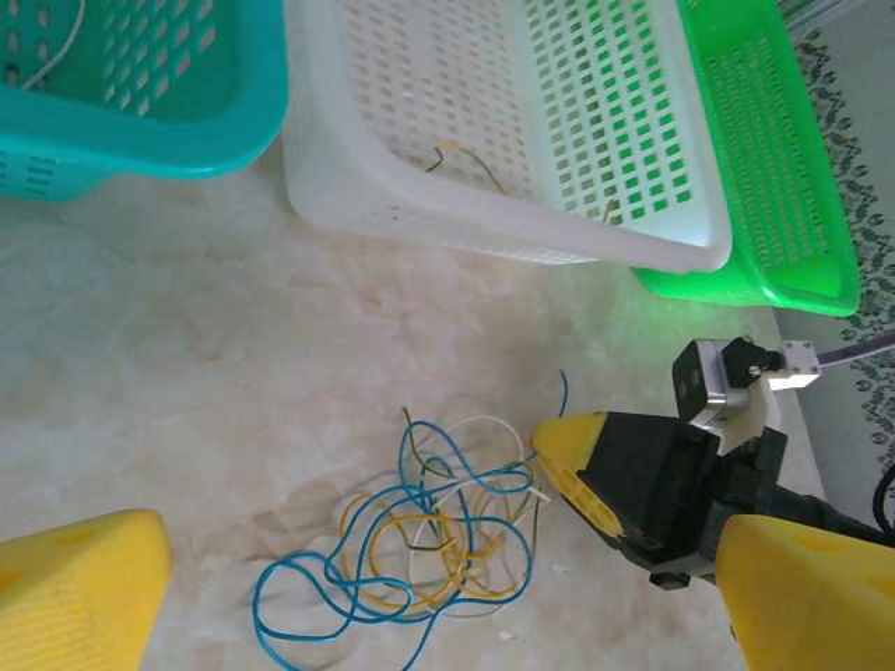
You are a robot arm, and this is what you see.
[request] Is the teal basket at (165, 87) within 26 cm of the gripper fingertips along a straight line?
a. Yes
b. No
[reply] a
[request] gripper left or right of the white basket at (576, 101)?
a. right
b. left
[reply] b
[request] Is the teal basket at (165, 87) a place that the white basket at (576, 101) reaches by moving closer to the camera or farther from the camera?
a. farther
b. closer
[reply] b
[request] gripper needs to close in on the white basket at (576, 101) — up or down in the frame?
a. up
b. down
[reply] a
